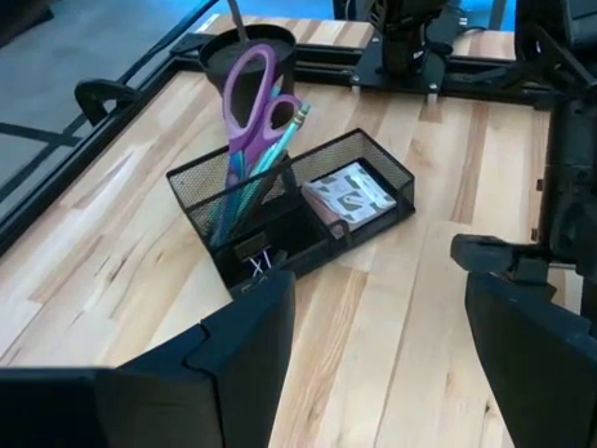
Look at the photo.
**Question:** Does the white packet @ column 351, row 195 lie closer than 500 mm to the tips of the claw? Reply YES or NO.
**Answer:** YES

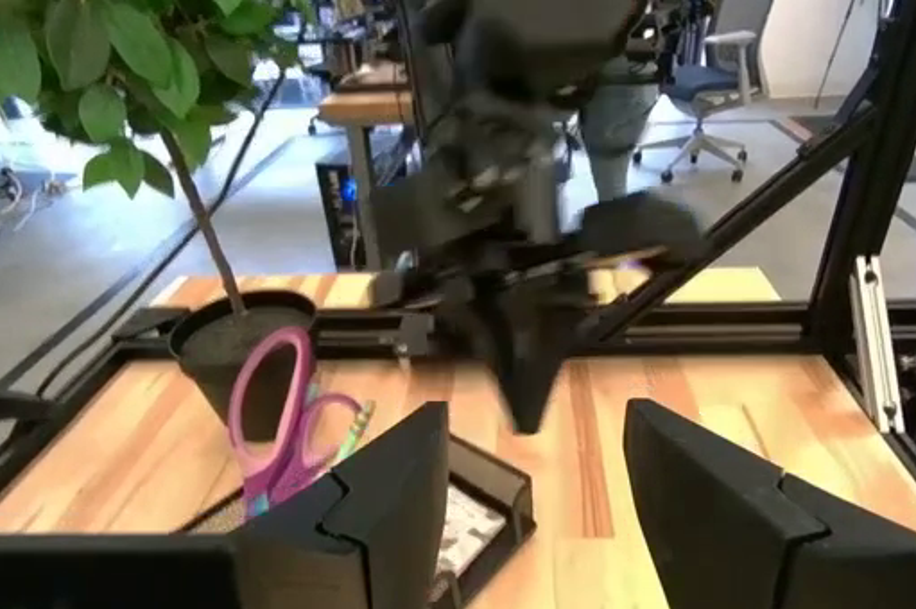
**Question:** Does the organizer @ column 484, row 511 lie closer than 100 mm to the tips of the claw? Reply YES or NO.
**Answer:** NO

